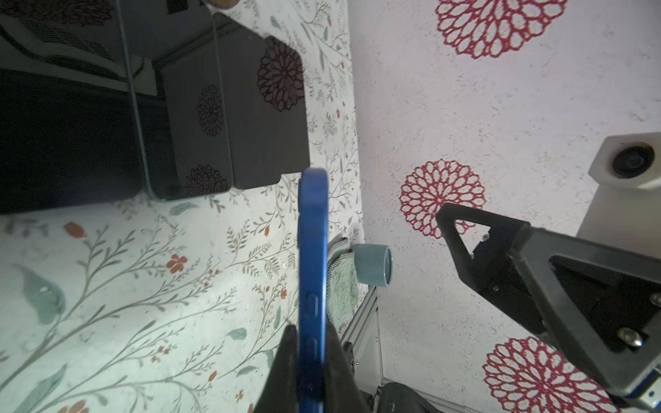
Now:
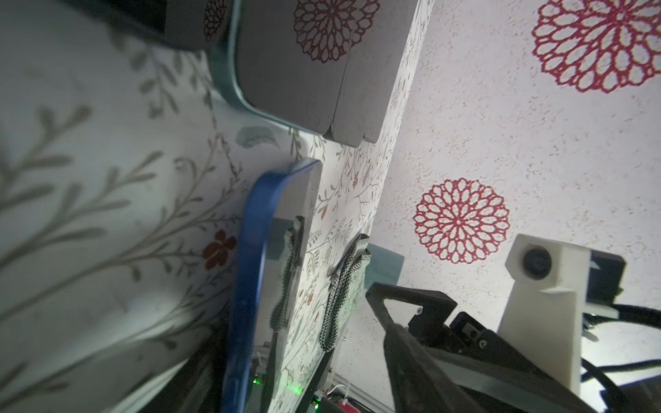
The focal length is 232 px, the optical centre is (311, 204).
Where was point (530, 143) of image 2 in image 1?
[472, 112]
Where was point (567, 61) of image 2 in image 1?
[474, 39]
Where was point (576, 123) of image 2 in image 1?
[503, 83]
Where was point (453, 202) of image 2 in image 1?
[429, 184]
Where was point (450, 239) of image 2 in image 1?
hidden
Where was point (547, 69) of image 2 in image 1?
[461, 51]
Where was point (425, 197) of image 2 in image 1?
[403, 188]
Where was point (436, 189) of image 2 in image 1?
[410, 178]
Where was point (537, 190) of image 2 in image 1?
[495, 149]
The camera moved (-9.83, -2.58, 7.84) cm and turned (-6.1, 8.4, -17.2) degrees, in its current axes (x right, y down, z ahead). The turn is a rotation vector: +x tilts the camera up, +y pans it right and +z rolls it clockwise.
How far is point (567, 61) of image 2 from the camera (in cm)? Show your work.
In image 1: (474, 39)
Lens distortion: small, but non-square pixels can throw off triangulation
Depth by eye ≈ 39.0 cm
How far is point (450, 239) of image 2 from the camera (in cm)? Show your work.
In image 1: hidden, so can't triangulate
Depth by eye ≈ 49.9 cm
